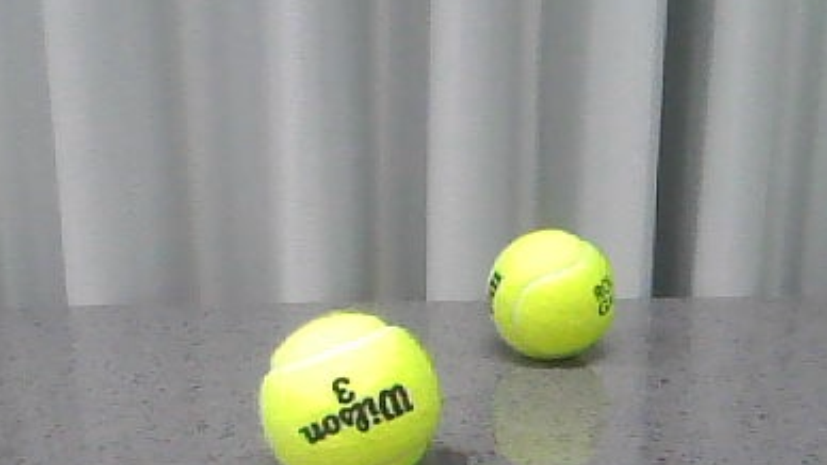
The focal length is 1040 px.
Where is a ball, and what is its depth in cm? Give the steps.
Position in the image: (348, 387)
Edges: (265, 431), (433, 369)
Apparent size = sqrt((433 - 265)^2 + (431 - 369)^2) = 179 px
Real size: about 6.6 cm
Distance = focal length * real size / apparent size = 1040 * 6.6 / 179 = 38.3 cm
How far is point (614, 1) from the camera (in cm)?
63.6
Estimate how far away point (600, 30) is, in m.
0.644
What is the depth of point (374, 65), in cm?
66.7
